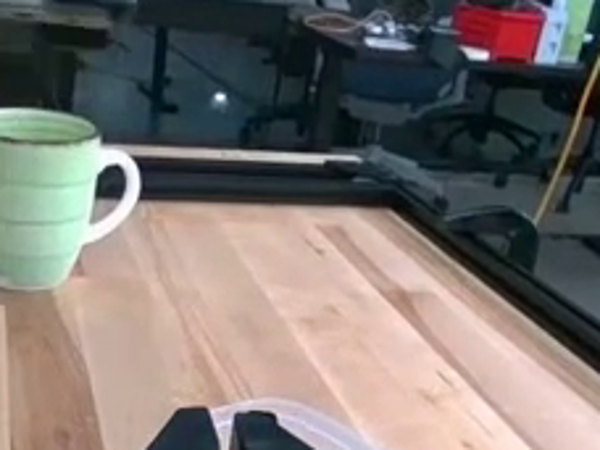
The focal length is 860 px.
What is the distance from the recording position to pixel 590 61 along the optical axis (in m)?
2.953

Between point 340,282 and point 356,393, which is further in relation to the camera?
point 340,282

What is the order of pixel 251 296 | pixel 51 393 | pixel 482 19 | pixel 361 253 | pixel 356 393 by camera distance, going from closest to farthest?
pixel 51 393 < pixel 356 393 < pixel 251 296 < pixel 361 253 < pixel 482 19

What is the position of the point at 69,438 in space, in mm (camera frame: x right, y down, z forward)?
(-111, 103, 391)

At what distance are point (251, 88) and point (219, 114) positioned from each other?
0.631 ft

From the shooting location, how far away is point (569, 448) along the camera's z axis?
1.548 feet

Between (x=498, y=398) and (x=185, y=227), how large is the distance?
30.0cm

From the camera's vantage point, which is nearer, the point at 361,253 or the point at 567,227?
the point at 361,253

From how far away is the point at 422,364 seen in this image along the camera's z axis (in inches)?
21.18

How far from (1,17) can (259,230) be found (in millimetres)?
428

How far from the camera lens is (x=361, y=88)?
2.908 meters

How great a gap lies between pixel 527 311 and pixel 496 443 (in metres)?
0.202

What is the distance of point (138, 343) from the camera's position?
0.497 m

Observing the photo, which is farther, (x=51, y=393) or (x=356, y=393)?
(x=356, y=393)

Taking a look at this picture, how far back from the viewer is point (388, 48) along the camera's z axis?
9.230ft

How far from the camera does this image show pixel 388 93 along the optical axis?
114.74 inches

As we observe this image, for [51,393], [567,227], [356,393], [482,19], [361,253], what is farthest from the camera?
[567,227]

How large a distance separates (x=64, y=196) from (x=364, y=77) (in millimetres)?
2439

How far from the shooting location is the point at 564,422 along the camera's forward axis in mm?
497

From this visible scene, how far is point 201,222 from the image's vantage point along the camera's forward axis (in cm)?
72.0

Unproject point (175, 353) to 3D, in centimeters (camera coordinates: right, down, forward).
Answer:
(-7.4, 7.6, 49.2)

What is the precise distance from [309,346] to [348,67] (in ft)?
7.808

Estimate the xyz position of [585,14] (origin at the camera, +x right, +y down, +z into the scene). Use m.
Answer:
(0.880, -0.656, 2.918)
